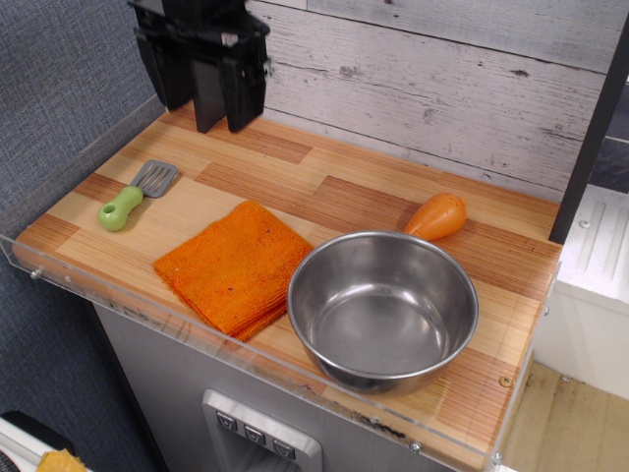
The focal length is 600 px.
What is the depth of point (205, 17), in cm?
33.3
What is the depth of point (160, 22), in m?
0.36
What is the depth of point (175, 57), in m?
0.38
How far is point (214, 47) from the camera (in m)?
0.35
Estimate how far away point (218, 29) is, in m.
0.33
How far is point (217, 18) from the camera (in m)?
0.34
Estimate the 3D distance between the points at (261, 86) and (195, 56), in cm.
4.3
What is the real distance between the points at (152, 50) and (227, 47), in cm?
5.0
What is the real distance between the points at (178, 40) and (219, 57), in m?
0.03
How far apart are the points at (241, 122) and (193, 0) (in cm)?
7.2
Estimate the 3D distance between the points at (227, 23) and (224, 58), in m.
0.02
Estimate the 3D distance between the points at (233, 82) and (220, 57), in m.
0.02
